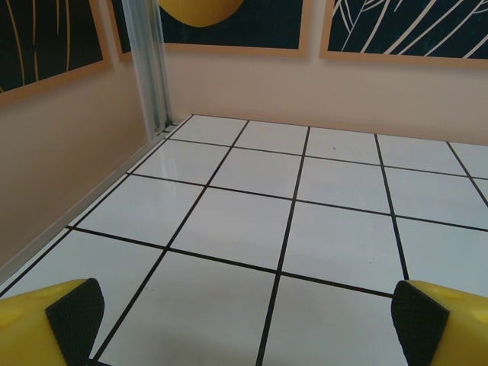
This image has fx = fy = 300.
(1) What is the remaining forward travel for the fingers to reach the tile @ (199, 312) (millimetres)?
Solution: ~84 millimetres
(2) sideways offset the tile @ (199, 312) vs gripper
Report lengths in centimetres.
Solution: 3.3 centimetres left
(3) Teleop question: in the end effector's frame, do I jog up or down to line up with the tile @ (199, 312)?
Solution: down
